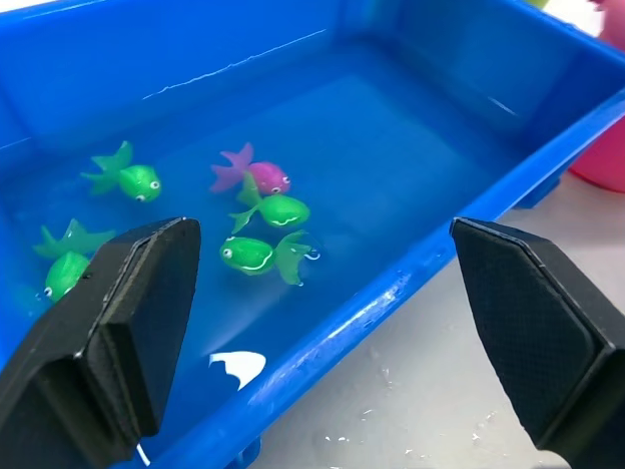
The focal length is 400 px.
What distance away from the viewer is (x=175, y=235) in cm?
8.0

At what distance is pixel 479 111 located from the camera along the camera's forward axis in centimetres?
25.1

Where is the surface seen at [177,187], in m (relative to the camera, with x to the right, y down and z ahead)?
(-0.068, -0.024, 0.201)

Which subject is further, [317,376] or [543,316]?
[317,376]

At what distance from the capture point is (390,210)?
8.19 inches

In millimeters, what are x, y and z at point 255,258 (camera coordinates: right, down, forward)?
(-24, 10, 171)

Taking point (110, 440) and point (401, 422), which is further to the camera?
point (401, 422)

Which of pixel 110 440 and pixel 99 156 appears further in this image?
pixel 99 156

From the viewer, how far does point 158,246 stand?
72mm

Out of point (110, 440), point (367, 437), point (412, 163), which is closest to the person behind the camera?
point (110, 440)

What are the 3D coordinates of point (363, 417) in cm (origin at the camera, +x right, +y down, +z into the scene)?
(2.1, 7.7, 16.6)

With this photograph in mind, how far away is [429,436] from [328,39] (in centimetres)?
24.5

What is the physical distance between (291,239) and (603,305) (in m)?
0.141

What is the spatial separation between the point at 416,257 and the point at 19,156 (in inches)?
7.56

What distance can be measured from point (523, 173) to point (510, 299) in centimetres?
8.6

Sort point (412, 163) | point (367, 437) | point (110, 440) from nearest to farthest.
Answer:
1. point (110, 440)
2. point (367, 437)
3. point (412, 163)

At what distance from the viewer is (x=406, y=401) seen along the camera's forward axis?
172 mm

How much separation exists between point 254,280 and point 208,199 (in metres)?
0.051

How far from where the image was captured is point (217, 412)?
0.295ft

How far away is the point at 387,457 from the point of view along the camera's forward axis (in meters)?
0.159

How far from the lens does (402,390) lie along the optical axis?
0.174 meters

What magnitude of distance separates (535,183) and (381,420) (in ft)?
0.370

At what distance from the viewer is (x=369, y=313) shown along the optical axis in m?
0.108
